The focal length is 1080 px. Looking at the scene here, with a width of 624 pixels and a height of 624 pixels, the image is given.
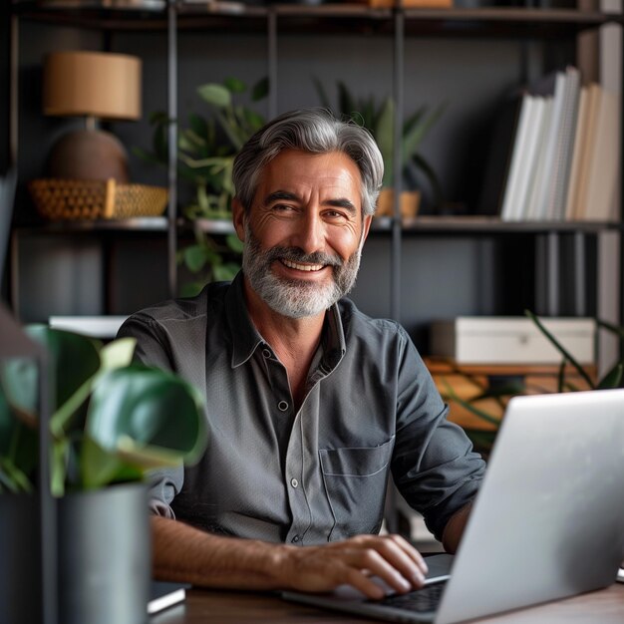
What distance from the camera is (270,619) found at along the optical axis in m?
1.12

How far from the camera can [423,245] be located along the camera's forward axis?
11.2ft

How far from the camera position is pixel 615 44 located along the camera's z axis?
336cm

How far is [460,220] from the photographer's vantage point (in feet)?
10.1

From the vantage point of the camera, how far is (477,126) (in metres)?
3.41

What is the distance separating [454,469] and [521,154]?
5.14 ft

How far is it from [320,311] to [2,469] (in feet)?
3.61

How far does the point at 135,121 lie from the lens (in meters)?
3.26

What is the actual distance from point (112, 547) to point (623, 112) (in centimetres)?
273

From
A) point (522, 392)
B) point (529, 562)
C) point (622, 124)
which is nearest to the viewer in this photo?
point (529, 562)

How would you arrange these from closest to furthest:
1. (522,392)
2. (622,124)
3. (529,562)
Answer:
(529,562) < (522,392) < (622,124)

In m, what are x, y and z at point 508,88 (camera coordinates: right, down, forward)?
(0.62, -0.71, 3.42)

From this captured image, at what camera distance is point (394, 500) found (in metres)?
3.06

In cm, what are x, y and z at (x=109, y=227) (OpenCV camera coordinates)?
(-55, -23, 293)

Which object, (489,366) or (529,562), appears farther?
(489,366)

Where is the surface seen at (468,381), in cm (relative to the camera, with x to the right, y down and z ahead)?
(45, 20, 306)

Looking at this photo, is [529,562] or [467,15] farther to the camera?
[467,15]

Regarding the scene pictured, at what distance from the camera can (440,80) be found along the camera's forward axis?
341cm

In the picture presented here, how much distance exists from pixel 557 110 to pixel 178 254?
45.8 inches

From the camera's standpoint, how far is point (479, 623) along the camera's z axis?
3.64ft

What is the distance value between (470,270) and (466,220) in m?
0.39

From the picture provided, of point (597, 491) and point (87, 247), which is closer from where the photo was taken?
point (597, 491)

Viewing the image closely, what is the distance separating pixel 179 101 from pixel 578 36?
127 centimetres
